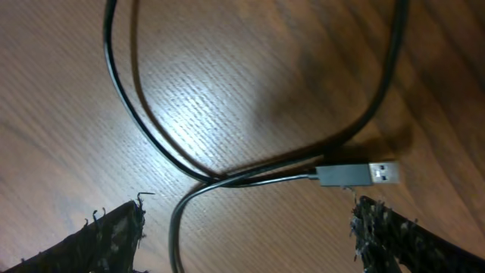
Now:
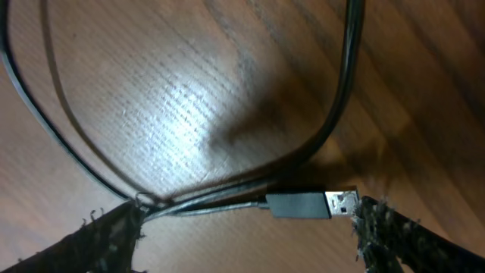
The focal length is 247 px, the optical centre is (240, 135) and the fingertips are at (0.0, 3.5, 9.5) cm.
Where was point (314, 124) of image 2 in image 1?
[358, 108]
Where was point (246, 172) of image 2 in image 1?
[297, 149]
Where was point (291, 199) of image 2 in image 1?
[338, 170]
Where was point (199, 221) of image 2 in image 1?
[249, 193]
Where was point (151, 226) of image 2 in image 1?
[203, 199]
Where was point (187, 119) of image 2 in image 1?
[248, 103]
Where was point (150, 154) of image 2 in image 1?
[211, 133]
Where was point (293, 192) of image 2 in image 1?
[340, 164]
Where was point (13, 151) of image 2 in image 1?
[84, 130]
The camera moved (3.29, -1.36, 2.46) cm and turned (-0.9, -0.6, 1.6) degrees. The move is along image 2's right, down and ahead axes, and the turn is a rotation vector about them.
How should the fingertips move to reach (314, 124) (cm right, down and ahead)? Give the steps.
Same point in image 1: (358, 108)
Lens distortion: small
With the camera's turn undone = (358, 108) rotated by (0.9, 0.6, -1.6) degrees = (361, 101)
Parallax in x = 361 − 314 = 47 px
Pixels from centre = 361 − 240 = 121 px
Depth = (focal length × move right − pixels from centre × move ahead) / parallax = (247 × 3.29 − 121 × 2.46) / 47 = (812.63 − 297.66) / 47 = 514.97 / 47 = 11.0 cm
Right of the camera = (x − centre x) × depth / focal length = (314 − 240) × 11.0 / 247 = 3.3 cm
Down from the camera = (y − centre y) × depth / focal length = (124 − 135) × 11.0 / 247 = -0.5 cm
From the fingertips = (right, down, depth) − fingertips = (3.3, -0.5, 11.0) − (0.0, 3.5, 9.5) = (3.3, -4.0, 1.5) cm
Is that point where the fingertips would close? no
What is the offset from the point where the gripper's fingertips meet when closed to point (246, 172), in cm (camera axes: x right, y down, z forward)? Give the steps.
Same point in image 1: (297, 149)
Lens distortion: small
With the camera's turn undone = (297, 149) rotated by (0.9, 0.6, -1.6) degrees = (300, 144)
Parallax in x = 300 − 246 = 54 px
Pixels from centre = 300 − 240 = 60 px
Depth = (focal length × move right − pixels from centre × move ahead) / parallax = (247 × 3.29 − 60 × 2.46) / 54 = (812.63 − 147.6) / 54 = 665.03 / 54 = 12.3 cm
Right of the camera = (x − centre x) × depth / focal length = (246 − 240) × 12.3 / 247 = 0.3 cm
Down from the camera = (y − centre y) × depth / focal length = (172 − 135) × 12.3 / 247 = 1.8 cm
From the fingertips = (right, down, depth) − fingertips = (0.3, 1.8, 12.3) − (0.0, 3.5, 9.5) = (0.3, -1.7, 2.8) cm
Is that point where the fingertips would close? no
